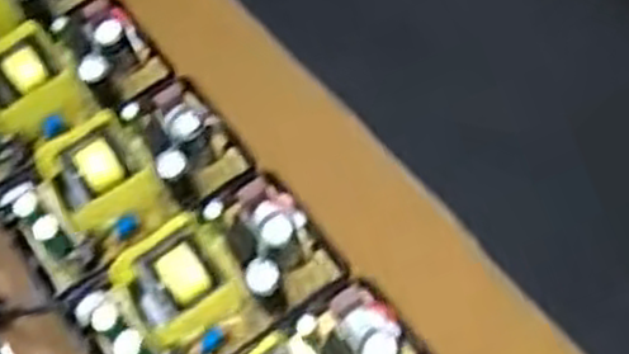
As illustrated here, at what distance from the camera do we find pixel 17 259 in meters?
0.289

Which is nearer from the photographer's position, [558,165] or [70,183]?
[70,183]

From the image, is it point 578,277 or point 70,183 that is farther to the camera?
point 578,277

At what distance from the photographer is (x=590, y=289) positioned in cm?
41.8

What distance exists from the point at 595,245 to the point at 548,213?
2.3cm

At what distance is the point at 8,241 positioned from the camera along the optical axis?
285 mm

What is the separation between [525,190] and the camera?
0.429m

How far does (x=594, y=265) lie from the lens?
41.9cm

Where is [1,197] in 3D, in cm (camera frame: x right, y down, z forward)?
(-9.2, 0.6, 28.5)

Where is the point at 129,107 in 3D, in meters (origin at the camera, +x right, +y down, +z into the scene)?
(-0.054, -0.021, 0.288)

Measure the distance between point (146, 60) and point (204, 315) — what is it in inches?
3.69

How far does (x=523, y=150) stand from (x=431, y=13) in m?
0.073

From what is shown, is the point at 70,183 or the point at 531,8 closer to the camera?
the point at 70,183

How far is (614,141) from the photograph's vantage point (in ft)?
1.390

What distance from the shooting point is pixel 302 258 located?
270 mm

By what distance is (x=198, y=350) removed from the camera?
26.1cm

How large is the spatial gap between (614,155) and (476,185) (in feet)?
0.192

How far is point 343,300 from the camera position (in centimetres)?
25.6

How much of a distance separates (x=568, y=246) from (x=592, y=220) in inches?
0.59

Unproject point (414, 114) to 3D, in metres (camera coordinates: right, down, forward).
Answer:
(0.044, -0.027, 0.437)

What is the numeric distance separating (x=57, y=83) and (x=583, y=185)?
0.239 metres
